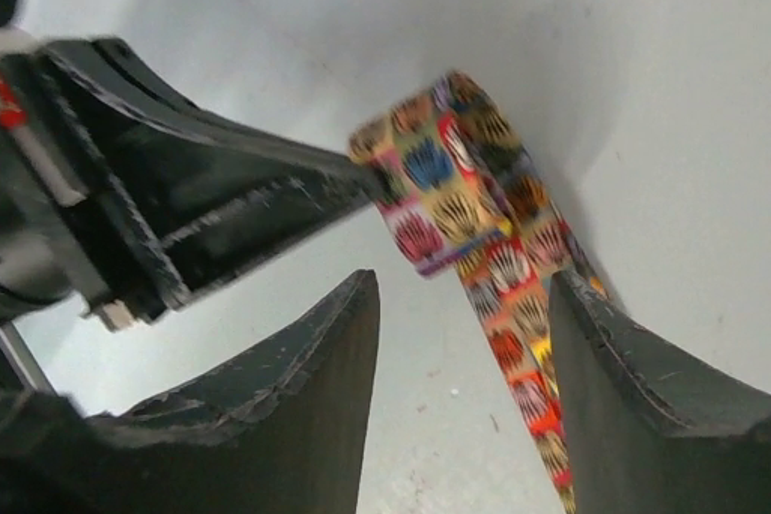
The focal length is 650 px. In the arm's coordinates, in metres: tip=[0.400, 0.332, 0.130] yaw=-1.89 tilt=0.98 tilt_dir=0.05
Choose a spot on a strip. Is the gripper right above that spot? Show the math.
Strip: pixel (474, 220)
Going straight down, the gripper lands at: (612, 250)
Offset right in the picture ≈ -0.038 m
Offset up in the picture ≈ 0.014 m
Picture right, in the arm's axes = (cos(yaw), sin(yaw)) = (cos(-1.89), sin(-1.89)) = (-0.314, -0.949)
Picture up, in the arm's axes = (-sin(yaw), cos(yaw)) = (0.949, -0.314)
Move = offset right · picture right + offset up · picture up = -0.038 · (-0.314, -0.949) + 0.014 · (0.949, -0.314) = (0.025, 0.032) m
Goal = tip + move = (0.400, 0.332) + (0.025, 0.032) = (0.425, 0.364) m
Distance to move = √(0.025² + 0.032²) = 0.041 m
Lined up (within 0.02 m)? 0.041 ≥ 0.02, so no
